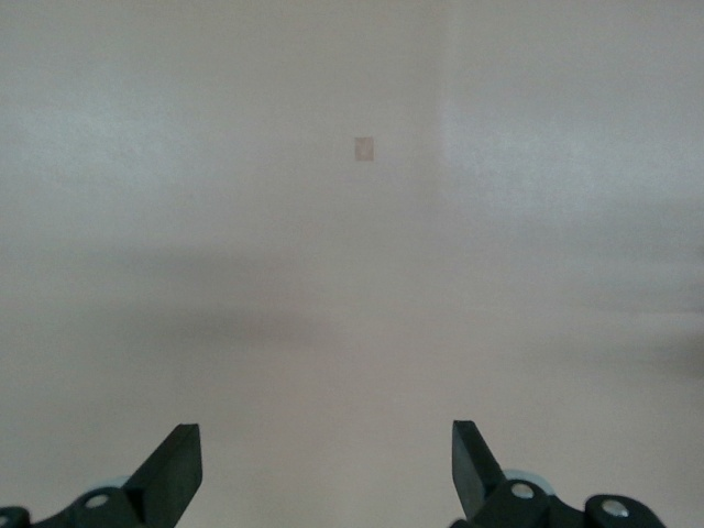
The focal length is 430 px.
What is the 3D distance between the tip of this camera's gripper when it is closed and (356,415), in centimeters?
46.0

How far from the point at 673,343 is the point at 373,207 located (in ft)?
1.477

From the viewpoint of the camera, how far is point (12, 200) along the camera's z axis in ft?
1.849

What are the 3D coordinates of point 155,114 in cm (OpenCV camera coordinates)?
(-25.7, -19.8, 54.4)

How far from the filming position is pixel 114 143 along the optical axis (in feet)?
1.806

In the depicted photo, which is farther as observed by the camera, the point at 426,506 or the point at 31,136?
the point at 426,506

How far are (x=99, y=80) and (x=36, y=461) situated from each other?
0.547m

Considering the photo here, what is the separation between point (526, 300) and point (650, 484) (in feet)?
1.091

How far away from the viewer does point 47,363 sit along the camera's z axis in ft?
1.961

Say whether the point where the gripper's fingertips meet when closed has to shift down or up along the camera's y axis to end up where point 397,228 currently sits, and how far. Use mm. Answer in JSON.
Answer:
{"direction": "up", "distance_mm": 115}

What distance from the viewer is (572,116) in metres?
0.535

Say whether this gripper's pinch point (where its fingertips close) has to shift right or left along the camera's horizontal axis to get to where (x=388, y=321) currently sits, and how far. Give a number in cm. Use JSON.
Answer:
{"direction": "right", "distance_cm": 5.6}

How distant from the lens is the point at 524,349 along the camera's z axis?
58.2cm

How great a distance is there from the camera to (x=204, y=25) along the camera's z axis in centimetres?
52.7

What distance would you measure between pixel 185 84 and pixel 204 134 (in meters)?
0.066

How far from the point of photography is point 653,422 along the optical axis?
23.38 inches

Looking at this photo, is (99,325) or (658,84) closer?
(658,84)

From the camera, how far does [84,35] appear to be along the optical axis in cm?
53.1

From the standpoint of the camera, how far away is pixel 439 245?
1.847ft

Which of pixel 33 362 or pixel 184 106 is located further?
pixel 33 362

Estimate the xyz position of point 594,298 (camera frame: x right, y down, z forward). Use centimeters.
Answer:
(32.1, 4.0, 56.9)

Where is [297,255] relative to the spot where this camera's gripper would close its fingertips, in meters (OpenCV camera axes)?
(-0.067, -0.080, 0.404)

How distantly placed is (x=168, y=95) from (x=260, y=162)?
14.3cm

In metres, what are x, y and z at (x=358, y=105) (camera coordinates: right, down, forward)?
(0.003, -0.207, 0.538)

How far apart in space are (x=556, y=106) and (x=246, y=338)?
505mm
